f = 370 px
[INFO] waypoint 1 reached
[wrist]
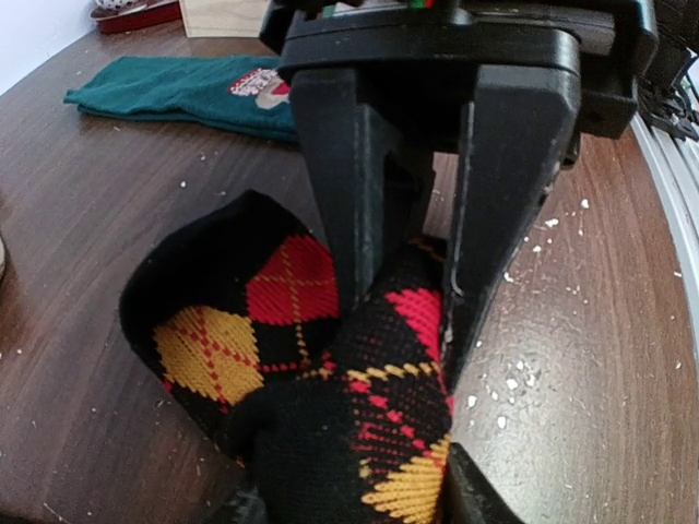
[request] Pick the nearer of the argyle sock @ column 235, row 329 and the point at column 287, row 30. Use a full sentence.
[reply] Between the argyle sock @ column 235, row 329 and the point at column 287, row 30, the lens is nearest to the point at column 287, row 30.
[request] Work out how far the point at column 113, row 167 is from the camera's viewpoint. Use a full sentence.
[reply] Looking through the camera, the point at column 113, row 167 is about 18.1 cm away.
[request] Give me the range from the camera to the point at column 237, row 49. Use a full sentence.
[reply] Measured from the camera, the point at column 237, row 49 is 27.0 cm away.
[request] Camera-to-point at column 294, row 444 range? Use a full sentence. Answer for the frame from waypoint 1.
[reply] The estimated depth of the point at column 294, row 444 from the camera is 6.5 cm.
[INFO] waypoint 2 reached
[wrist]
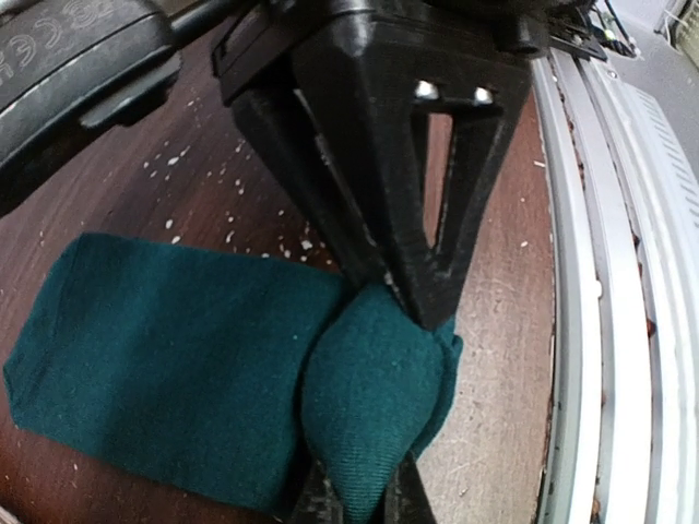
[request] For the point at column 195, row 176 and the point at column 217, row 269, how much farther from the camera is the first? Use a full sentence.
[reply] The point at column 195, row 176 sits deeper in the scene than the point at column 217, row 269, by 3.0 cm.
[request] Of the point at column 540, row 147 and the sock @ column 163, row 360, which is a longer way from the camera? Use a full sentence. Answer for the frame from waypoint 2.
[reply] Of the point at column 540, row 147 and the sock @ column 163, row 360, the one farther from the camera is the point at column 540, row 147.
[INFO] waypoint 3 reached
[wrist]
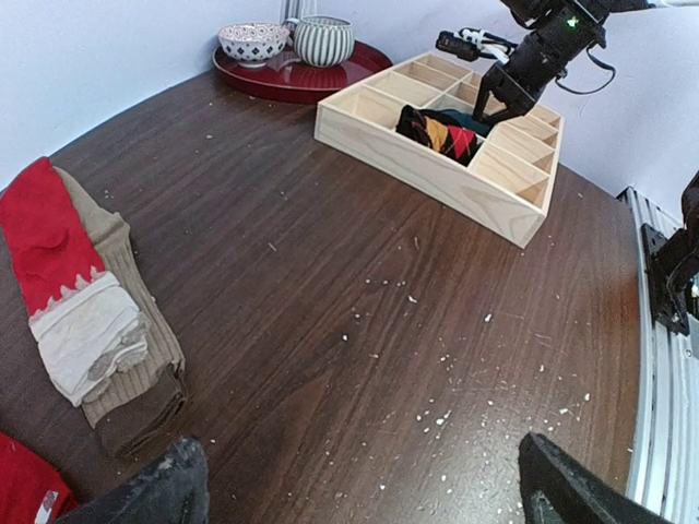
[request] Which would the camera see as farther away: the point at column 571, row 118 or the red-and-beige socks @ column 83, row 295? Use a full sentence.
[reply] Between the point at column 571, row 118 and the red-and-beige socks @ column 83, row 295, the more distant from the lens is the point at column 571, row 118.
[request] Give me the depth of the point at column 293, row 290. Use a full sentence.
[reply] The camera's distance to the point at column 293, row 290 comes out to 28.1 cm.
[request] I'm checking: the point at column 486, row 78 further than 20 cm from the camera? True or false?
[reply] true
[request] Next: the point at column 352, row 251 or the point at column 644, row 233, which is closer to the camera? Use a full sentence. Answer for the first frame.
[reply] Measured from the camera, the closer of the point at column 352, row 251 and the point at column 644, row 233 is the point at column 352, row 251.
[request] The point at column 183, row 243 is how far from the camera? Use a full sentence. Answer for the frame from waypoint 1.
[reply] The picture puts the point at column 183, row 243 at a depth of 10.5 cm.
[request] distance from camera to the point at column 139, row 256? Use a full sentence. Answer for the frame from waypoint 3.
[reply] The z-distance from the camera to the point at column 139, row 256 is 27.2 cm.
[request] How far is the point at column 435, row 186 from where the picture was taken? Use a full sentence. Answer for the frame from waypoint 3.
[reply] The point at column 435, row 186 has a depth from the camera of 36.9 cm.
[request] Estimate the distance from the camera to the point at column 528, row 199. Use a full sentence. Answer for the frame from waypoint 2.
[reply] In camera coordinates, the point at column 528, row 199 has a depth of 16.1 cm.
